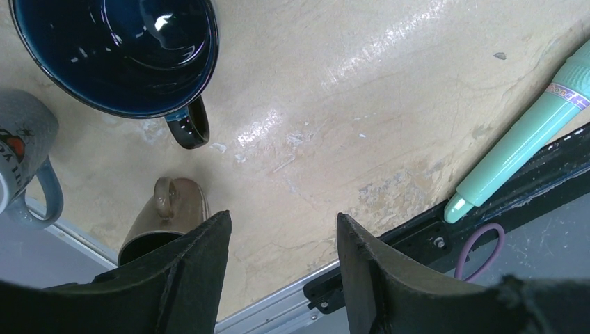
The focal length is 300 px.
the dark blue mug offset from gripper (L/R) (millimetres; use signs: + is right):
-117
